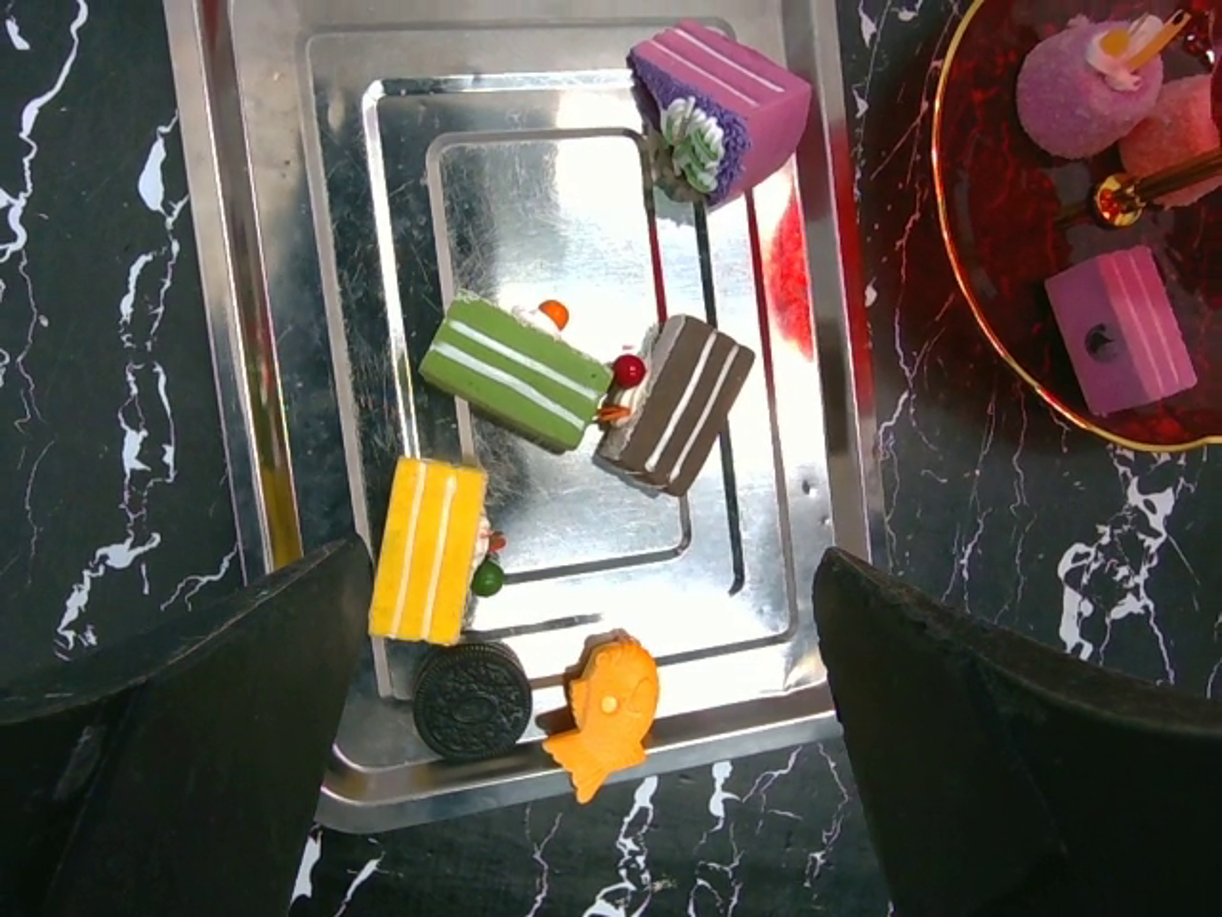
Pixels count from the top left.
<question>Does the width of the yellow sweet at [422, 583] exceed 7 centimeters?</question>
<answer>nope</answer>
<question>Compared with 1.8 centimeters, is the black cookie at [472, 688] narrower?</question>
<answer>nope</answer>
<question>From the silver tray at [392, 153], which vertical direction in the image leads to the yellow sweet at [422, 583]? Say up or down.</question>
<answer>down</answer>
<question>In the image, does the silver tray at [392, 153] appear up or down from the black cookie at [472, 688]?</question>
<answer>up</answer>
